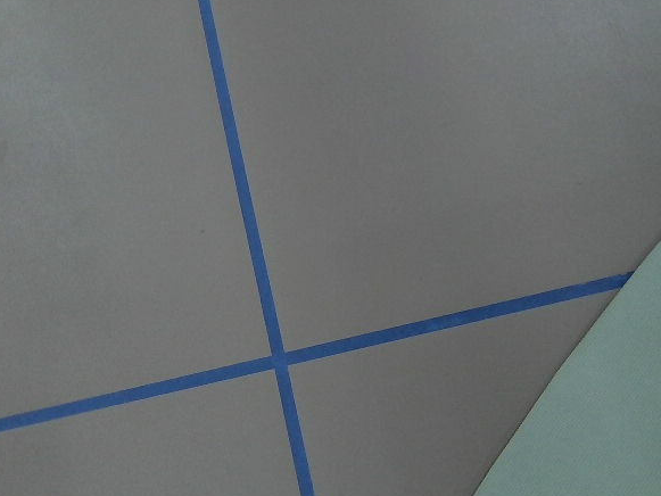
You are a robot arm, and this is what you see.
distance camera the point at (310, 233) about 416 mm
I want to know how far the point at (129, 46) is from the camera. about 455 mm
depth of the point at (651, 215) about 399 mm
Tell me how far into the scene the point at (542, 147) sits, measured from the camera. about 414 mm
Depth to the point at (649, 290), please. about 389 mm
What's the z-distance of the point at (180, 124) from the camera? about 440 mm
